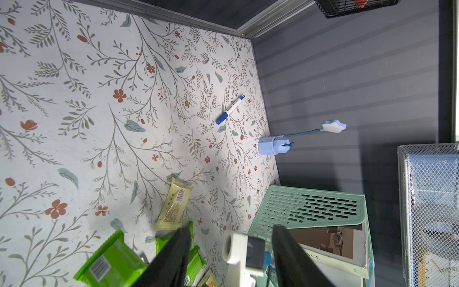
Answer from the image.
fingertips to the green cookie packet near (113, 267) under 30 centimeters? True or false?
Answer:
true
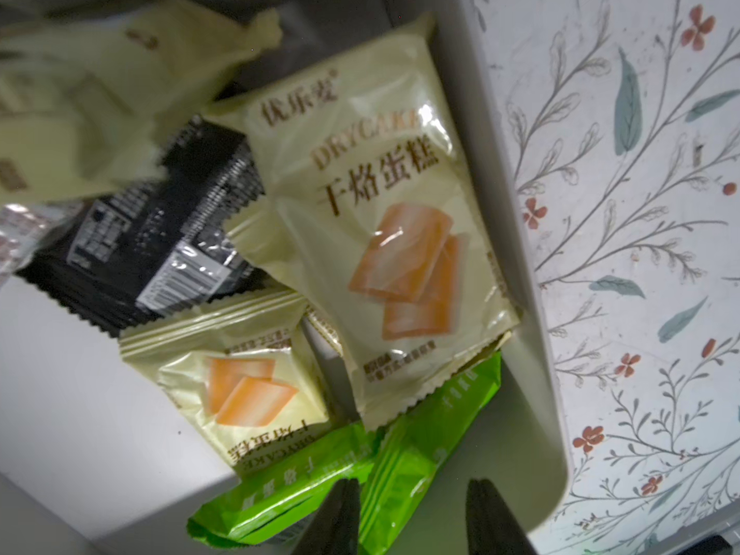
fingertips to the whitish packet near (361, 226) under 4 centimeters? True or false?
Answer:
false
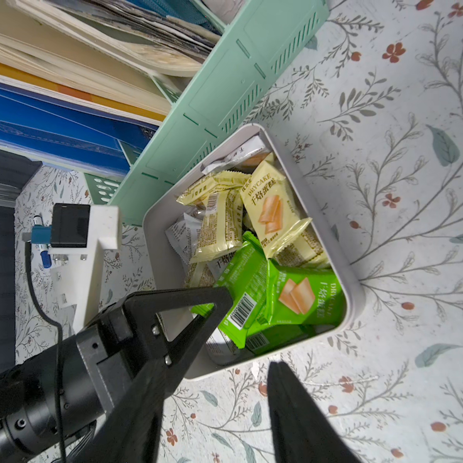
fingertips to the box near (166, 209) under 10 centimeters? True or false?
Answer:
false
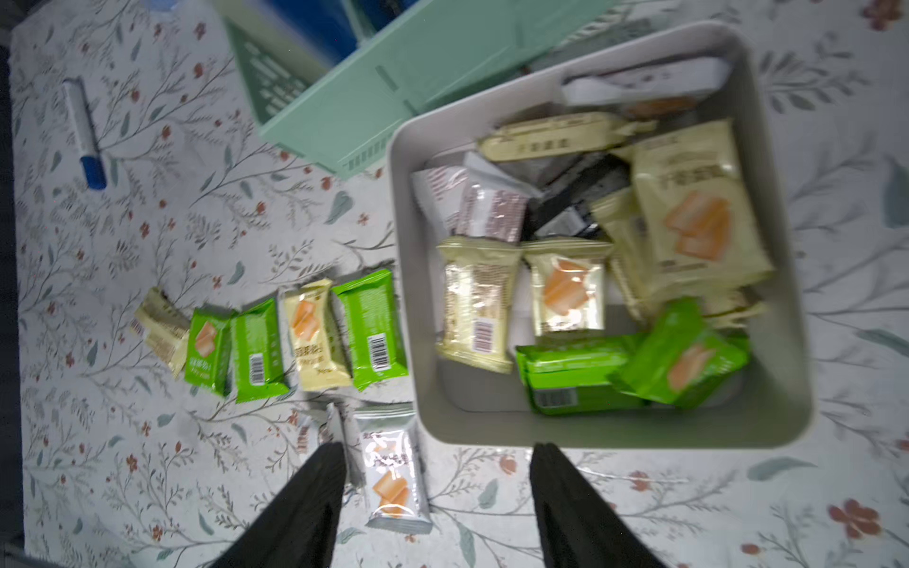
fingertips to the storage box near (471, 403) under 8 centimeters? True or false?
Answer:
false
